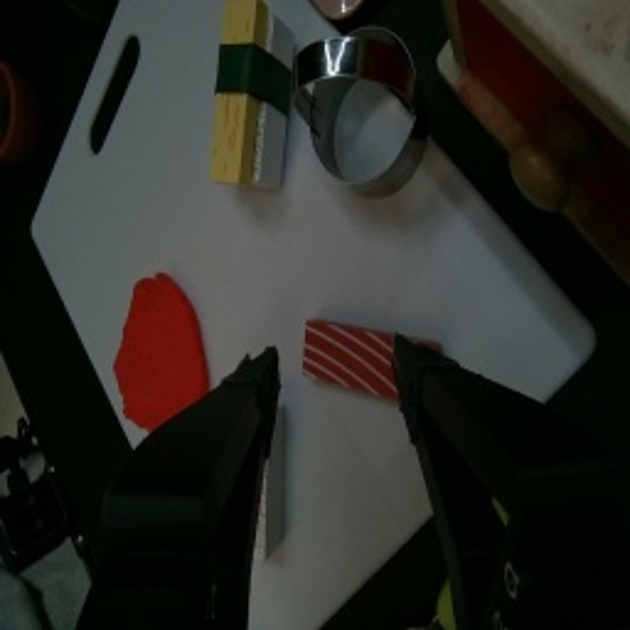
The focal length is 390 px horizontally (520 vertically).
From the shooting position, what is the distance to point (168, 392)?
0.908ft

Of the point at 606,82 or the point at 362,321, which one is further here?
the point at 362,321

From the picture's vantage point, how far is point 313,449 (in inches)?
9.12

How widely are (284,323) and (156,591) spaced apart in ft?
0.58

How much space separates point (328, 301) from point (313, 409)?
0.162ft

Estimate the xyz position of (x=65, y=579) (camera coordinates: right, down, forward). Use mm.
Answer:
(-399, 316, 606)

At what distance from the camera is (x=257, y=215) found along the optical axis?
0.820ft

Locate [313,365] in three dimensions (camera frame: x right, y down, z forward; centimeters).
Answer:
(-0.2, 2.2, 22.1)

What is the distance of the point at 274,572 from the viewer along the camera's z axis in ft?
0.80

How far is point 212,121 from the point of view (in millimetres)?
268

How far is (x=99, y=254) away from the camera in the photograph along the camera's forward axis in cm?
32.3

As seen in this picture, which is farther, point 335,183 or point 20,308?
point 20,308

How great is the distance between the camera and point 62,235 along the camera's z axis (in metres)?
0.35

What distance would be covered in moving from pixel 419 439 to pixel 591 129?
0.292 feet

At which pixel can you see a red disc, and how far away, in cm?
[161,348], 28.0 cm

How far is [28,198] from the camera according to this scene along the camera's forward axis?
0.38 metres

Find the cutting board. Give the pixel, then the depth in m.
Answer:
(468, 259), 0.193 m

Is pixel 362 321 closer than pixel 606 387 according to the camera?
No

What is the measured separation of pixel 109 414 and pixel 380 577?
238 mm
